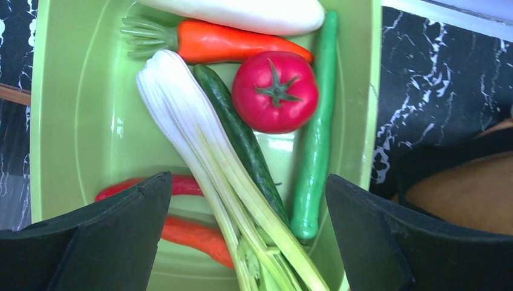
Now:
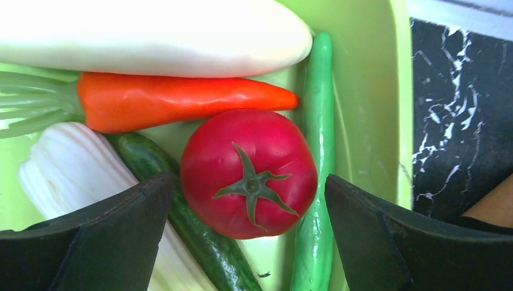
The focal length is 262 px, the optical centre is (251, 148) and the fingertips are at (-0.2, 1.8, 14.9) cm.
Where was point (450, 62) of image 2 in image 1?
[429, 44]
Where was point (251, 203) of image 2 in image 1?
[276, 101]
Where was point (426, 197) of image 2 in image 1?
[405, 145]
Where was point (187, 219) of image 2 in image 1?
[231, 122]
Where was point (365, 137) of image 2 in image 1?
[355, 76]
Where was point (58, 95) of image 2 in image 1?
[165, 33]
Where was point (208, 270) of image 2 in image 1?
[241, 160]
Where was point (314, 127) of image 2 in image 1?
[321, 71]
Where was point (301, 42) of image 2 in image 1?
[316, 14]
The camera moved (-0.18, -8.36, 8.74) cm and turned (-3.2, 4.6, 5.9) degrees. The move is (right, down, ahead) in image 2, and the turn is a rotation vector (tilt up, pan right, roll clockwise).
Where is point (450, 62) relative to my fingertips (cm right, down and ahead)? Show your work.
In image 1: (429, 44)
Lens distortion: small
With the camera's turn undone = (429, 44) rotated by (3.2, -4.6, -5.9) degrees = (392, 16)
Disparity in x = 392 - 450 = -58 px
Pixels from centre = 392 - 251 = 141 px
Depth = (focal length * move right - pixels from centre * move ahead) / disparity = (262 * (-0.18) - 141 * 8.74) / (-58) = (-47.16 - 1232.34) / (-58) = -1279.5 / (-58) = 22.1 cm
Right of the camera ≈ 17.0 cm
Down from the camera ≈ -7.4 cm
Offset = (right, down, depth) - fingertips = (17.0, -7.4, 22.1) - (-0.2, 1.8, 14.9) = (17.2, -9.2, 7.2) cm
If I closed now, would that point be between the fingertips? no
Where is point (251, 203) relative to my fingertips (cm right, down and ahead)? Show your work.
In image 1: (276, 101)
Lens distortion: small
With the camera's turn undone = (276, 101) rotated by (3.2, -4.6, -5.9) degrees = (249, 85)
Disparity in y = 85 - 203 = -118 px
Pixels from centre = 85 - 148 = -63 px
Depth = (focal length * move down - pixels from centre * move ahead) / disparity = (262 * (-8.36) - (-63) * 8.74) / (-118) = (-2190.32 - (-550.62)) / (-118) = -1639.7 / (-118) = 13.9 cm
Right of the camera = (x - centre x) * depth / focal length = (251 - 251) * 13.9 / 262 = 0.0 cm
Down from the camera = (y - centre y) * depth / focal length = (203 - 148) * 13.9 / 262 = 2.9 cm
Offset = (right, down, depth) - fingertips = (0.0, 2.9, 13.9) - (-0.2, 1.8, 14.9) = (0.2, 1.1, -1.0) cm
If I closed now, would that point be between the fingertips? yes
